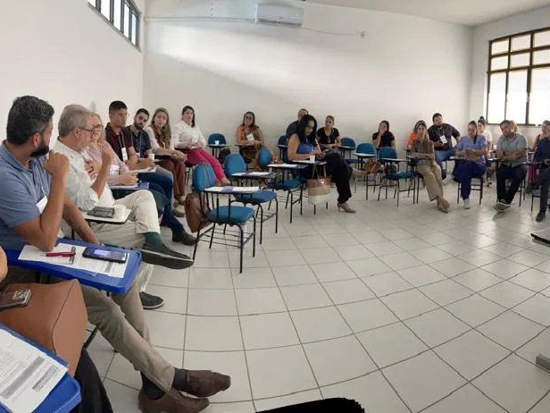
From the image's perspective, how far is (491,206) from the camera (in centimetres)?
685

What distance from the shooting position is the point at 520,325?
114 inches

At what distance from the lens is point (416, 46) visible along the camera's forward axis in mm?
10210

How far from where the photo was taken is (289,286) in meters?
3.79

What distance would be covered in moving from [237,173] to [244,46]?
15.4ft

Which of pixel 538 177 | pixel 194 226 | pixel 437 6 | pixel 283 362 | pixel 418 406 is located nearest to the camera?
pixel 418 406

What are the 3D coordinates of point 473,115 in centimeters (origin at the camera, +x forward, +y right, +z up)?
(1082, 447, 205)

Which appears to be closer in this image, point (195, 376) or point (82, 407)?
point (82, 407)

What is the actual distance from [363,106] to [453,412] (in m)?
8.48

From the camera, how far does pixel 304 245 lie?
497 cm

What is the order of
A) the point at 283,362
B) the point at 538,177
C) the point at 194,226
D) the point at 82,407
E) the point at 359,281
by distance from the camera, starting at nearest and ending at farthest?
the point at 82,407 < the point at 283,362 < the point at 359,281 < the point at 194,226 < the point at 538,177

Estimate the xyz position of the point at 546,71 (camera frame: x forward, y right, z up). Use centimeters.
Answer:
(885, 514, 256)

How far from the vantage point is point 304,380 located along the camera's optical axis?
2.46 metres

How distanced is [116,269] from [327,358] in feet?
3.91

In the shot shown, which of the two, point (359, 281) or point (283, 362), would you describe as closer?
point (283, 362)

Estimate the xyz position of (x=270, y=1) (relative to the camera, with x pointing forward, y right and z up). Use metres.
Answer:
(9.03, -0.03, 3.56)

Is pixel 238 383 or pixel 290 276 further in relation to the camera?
pixel 290 276

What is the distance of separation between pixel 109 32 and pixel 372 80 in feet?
17.7

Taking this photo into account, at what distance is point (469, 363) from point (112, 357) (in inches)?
72.3

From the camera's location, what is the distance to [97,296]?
7.34ft

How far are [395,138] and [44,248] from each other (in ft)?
29.6

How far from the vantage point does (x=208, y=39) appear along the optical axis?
30.0 feet

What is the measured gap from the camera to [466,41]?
420 inches
